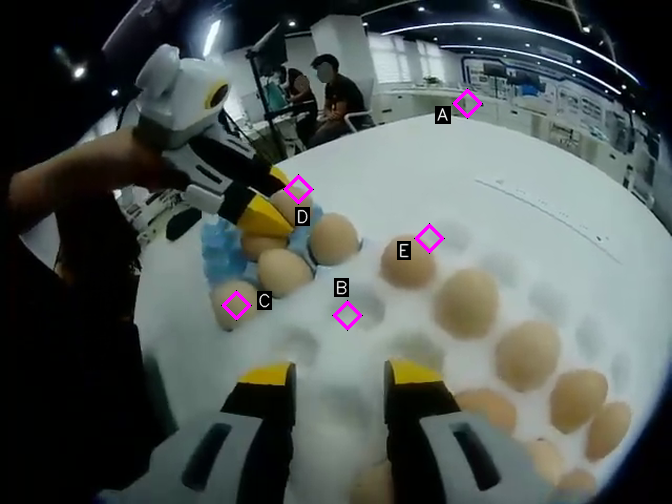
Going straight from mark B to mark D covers 0.13 m.
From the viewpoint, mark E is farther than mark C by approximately 0.03 m.
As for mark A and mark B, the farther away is mark A.
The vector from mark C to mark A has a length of 2.86 m.
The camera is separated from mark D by 0.20 m.
